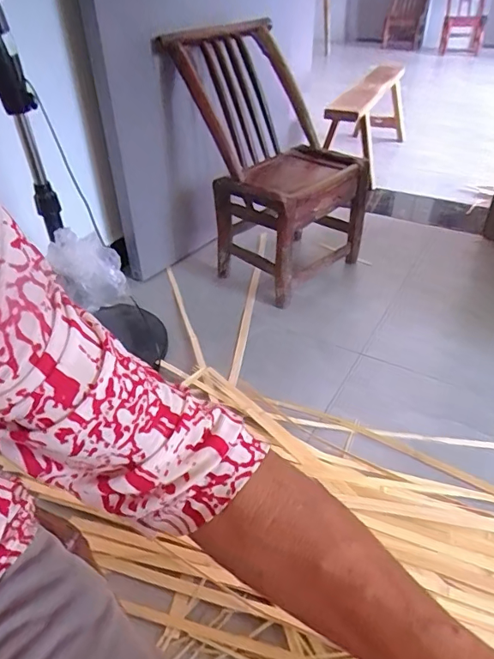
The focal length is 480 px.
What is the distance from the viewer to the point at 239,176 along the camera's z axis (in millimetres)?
1322

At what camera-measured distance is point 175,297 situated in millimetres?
1480

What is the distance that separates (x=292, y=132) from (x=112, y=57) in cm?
68.3

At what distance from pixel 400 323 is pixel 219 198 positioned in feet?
2.059

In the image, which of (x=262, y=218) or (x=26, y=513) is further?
(x=262, y=218)

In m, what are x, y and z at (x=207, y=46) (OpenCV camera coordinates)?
(-0.112, -0.796, 1.348)

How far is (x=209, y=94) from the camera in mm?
1359

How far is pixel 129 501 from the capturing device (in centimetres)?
29.4

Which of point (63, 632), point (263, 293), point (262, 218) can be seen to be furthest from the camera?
point (263, 293)

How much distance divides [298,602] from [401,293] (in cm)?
125.2

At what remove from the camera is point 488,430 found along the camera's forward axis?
98.3 cm

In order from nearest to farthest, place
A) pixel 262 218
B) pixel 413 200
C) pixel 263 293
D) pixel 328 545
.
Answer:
pixel 328 545 → pixel 262 218 → pixel 263 293 → pixel 413 200

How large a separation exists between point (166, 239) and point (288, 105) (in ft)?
1.988

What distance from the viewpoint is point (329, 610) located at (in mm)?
250

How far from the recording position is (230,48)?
1.471 m

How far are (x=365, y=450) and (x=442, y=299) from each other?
59.1cm

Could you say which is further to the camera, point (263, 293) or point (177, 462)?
point (263, 293)

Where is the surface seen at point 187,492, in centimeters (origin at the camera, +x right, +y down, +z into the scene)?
(-3.6, 9.7, 28.5)

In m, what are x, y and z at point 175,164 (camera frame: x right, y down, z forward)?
(-0.217, -0.499, 1.447)

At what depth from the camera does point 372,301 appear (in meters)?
1.427

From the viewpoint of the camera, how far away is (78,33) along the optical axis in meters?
1.130

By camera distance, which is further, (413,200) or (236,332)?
(413,200)

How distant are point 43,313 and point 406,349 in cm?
109.2
